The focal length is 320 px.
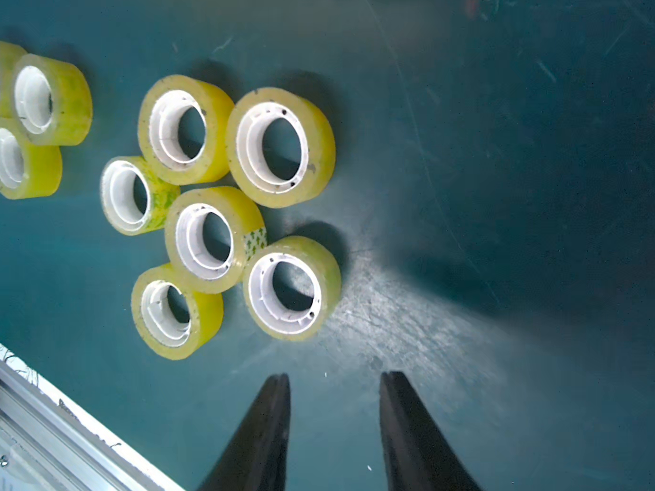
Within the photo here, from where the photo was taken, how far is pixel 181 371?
0.20 meters

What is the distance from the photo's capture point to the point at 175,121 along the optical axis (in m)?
0.16

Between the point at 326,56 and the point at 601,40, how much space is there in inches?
3.91

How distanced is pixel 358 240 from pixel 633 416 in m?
0.12

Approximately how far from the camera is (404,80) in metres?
0.13

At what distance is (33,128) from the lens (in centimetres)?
18.5

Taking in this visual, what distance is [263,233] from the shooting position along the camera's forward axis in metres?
0.16

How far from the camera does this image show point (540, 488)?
140mm

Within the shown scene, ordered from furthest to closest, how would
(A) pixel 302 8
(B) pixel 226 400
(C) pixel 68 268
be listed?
1. (C) pixel 68 268
2. (B) pixel 226 400
3. (A) pixel 302 8

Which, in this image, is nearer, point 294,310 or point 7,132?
point 294,310

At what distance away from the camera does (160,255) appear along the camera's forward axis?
0.19 m

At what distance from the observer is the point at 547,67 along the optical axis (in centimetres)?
11.0

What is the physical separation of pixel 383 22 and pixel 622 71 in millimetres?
84

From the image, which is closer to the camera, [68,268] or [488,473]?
[488,473]

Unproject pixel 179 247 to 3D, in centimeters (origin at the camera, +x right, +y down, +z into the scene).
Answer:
(-7.5, 0.0, 16.2)

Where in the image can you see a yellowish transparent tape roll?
(291,286)

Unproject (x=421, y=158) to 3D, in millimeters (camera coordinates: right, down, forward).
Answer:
(39, -34, 130)

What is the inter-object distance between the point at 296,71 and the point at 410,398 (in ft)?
0.43
